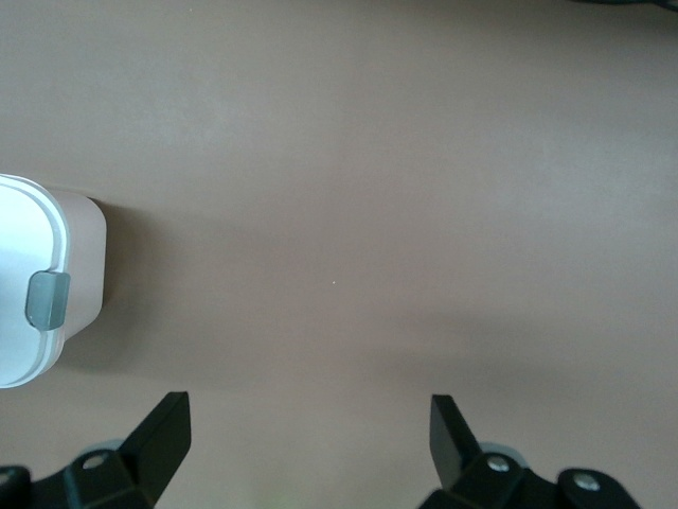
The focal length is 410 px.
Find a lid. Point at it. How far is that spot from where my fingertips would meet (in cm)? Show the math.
Where the fingertips would meet: at (314, 405), depth ≈ 16.4 cm
Lid: at (34, 228), depth ≈ 44.9 cm
Ahead = object depth − fingertip depth = 44.9 − 16.4 = 28.5 cm
Right of the fingertips ≈ -32.9 cm
Down from the fingertips ≈ -9.0 cm
Total distance = √(ahead² + right² + down²) = √(28.5² + (-32.9)² + (-9.0)²) = 44.4 cm
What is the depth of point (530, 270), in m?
0.614
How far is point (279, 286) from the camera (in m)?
0.612
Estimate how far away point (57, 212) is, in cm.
45.9
